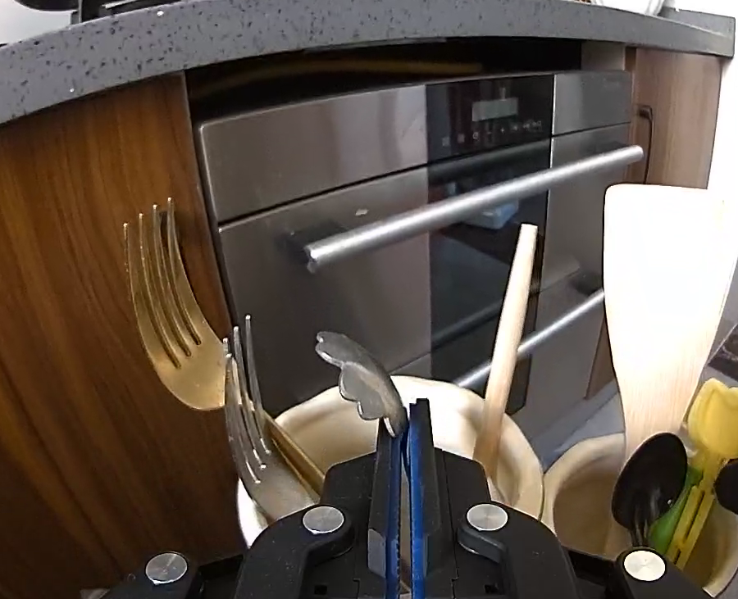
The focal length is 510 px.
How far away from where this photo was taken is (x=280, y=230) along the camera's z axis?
0.384 m

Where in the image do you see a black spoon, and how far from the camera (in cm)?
(649, 478), 14.4 cm

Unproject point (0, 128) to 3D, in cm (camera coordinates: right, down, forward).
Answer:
(-22.7, -10.2, 23.4)

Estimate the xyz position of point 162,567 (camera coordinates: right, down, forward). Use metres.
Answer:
(-0.033, 0.042, 0.067)

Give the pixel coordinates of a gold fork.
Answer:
(169, 320)

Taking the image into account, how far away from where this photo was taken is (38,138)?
0.252 meters

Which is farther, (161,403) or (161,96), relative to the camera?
(161,403)

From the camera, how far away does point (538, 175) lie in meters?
0.479

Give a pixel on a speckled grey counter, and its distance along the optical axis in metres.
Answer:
(243, 24), 0.275 metres

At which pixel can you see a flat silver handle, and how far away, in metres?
(362,380), 0.116 metres

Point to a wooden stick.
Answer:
(508, 343)

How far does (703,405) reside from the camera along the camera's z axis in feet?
0.481

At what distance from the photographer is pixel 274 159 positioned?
35.9 centimetres

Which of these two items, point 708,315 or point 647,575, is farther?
point 708,315

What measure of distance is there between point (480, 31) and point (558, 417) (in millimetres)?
695

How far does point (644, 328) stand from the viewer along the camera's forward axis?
6.47 inches

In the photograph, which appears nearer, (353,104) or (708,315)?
(708,315)

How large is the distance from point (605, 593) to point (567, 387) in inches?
32.11

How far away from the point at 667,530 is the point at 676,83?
80.4 centimetres

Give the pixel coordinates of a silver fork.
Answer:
(247, 410)

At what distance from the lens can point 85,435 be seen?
0.345 m

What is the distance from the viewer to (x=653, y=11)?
30.21 inches

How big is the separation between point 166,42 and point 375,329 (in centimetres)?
32.1
